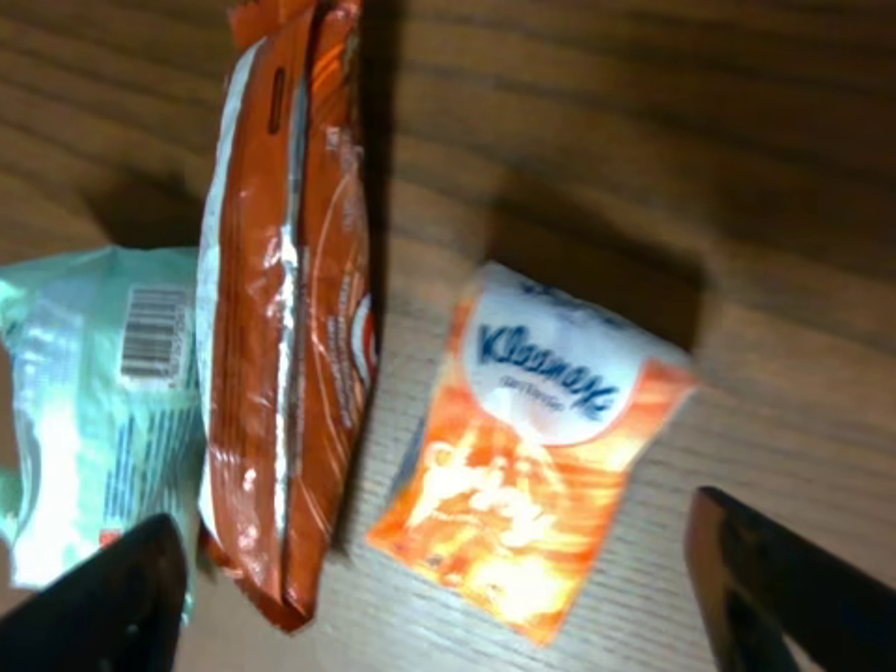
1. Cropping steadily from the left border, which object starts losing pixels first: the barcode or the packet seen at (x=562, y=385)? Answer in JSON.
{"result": "the barcode"}
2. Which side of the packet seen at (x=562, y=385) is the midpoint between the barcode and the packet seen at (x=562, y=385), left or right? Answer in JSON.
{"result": "left"}
